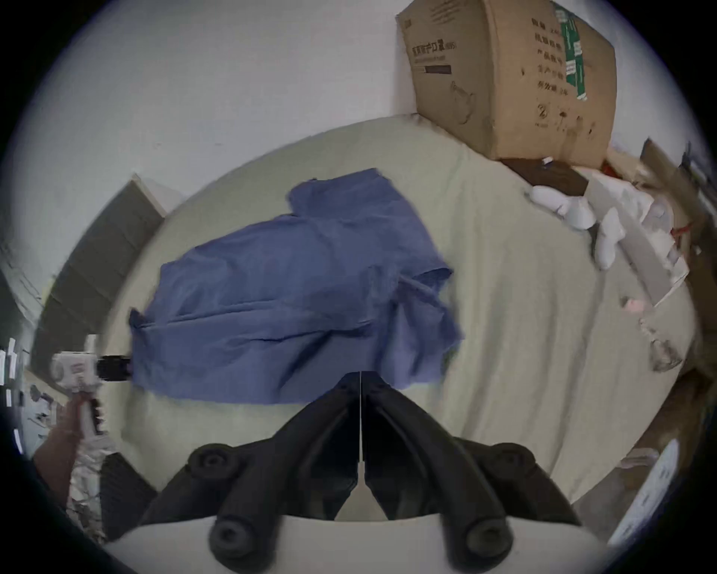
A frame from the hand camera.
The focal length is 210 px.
> Where along the depth axis is the spot at (x=448, y=391), counting from the camera?
From where the picture was taken, the spot at (x=448, y=391) is about 17 cm away.
> In this image, is the spot at (x=267, y=354) over 14 cm away from the camera? Return a boolean.
true
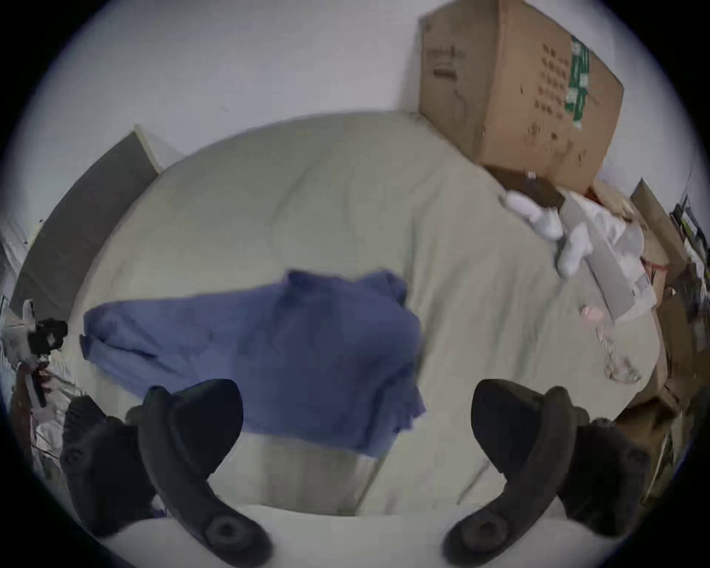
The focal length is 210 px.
> Where along the depth axis is the spot at (x=394, y=117), counting from the camera?
From where the picture was taken, the spot at (x=394, y=117) is about 69 cm away.
> In this image, is the spot at (x=305, y=446) over 40 cm away from the camera? Return a boolean.
false
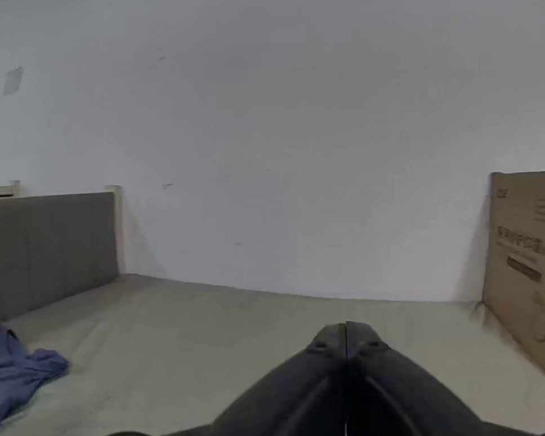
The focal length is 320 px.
> Where along the depth axis is the spot at (x=419, y=125), counting from the camera?
From where the picture was taken, the spot at (x=419, y=125) is about 101 cm away.
> In this image, is the spot at (x=451, y=161) over 230 cm away from the camera? Return a boolean.
false
